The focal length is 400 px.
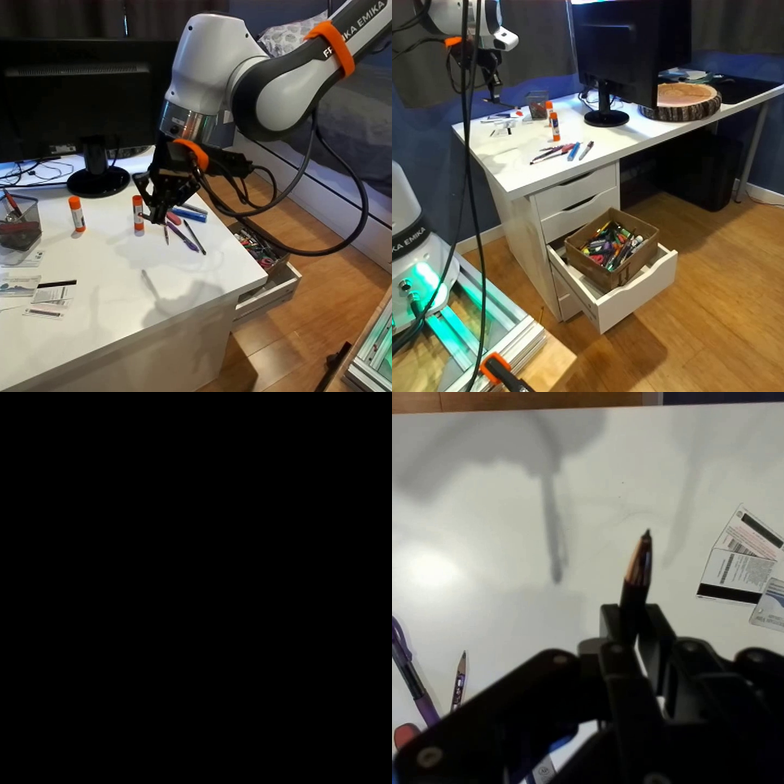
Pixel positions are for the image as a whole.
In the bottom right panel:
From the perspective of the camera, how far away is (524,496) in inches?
12.60

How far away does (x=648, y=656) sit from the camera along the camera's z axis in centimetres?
15.4

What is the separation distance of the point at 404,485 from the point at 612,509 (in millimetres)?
170

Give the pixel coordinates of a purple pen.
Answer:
(407, 664)

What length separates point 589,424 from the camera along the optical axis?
32.1 centimetres

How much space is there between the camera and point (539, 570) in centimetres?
34.4

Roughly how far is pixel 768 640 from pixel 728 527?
15.5 centimetres

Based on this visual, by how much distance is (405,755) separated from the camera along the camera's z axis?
0.080 metres

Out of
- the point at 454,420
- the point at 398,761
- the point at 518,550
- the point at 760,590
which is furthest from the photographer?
the point at 760,590

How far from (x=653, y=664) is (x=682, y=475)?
26.5cm

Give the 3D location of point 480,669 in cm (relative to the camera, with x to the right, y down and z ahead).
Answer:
(-9.6, 7.4, 35.1)

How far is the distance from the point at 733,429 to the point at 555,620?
23.9cm

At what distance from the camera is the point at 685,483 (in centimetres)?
37.4

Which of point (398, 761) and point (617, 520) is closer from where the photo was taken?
point (398, 761)

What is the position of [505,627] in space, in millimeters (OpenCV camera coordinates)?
(-73, 34, 348)

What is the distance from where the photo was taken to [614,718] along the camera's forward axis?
3.51 inches

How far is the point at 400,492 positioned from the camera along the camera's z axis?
286 mm

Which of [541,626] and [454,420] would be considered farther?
[541,626]
